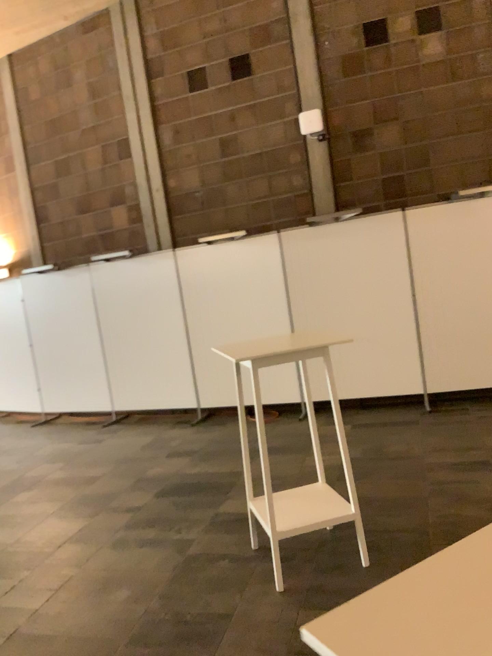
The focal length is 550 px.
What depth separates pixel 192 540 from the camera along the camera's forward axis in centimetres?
330

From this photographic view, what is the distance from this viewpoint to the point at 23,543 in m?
3.60

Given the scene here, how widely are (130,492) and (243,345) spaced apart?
1.92 meters

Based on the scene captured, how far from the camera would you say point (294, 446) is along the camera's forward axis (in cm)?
457

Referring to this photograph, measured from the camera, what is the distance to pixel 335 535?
3.13m

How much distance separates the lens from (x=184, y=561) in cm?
307

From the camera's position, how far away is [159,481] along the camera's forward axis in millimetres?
4336

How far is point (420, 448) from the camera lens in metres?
4.27

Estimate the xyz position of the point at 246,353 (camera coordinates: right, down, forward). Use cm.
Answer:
(1, 17, 291)

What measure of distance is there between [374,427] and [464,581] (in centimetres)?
434

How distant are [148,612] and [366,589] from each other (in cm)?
104

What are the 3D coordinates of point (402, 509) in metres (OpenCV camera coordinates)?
(0.95, 1.14, 3.33)

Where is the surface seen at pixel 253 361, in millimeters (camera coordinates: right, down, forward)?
(46, 210, 2861)

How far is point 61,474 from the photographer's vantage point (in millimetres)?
4844

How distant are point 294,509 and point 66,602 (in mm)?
1272

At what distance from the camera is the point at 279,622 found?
2439 mm
